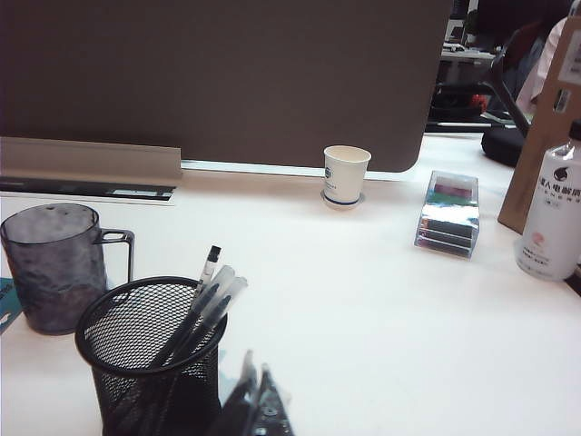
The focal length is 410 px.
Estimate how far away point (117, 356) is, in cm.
29.7
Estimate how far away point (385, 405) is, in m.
0.335
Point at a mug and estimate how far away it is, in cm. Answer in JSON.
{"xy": [69, 253], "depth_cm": 34.6}
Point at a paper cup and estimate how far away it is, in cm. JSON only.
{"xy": [346, 161], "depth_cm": 60.6}
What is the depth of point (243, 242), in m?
0.541
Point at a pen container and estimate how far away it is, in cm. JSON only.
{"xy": [152, 392], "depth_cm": 24.0}
